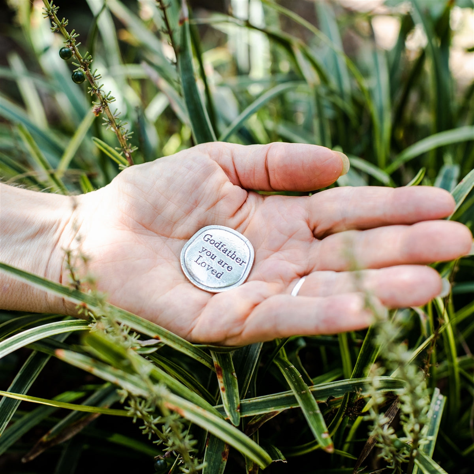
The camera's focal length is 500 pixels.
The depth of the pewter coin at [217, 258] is 22 centimetres.
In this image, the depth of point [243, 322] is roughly 19 centimetres.
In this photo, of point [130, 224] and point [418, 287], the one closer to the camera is point [418, 287].
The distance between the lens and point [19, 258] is 22 centimetres.
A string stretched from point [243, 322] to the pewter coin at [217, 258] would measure 4 centimetres.
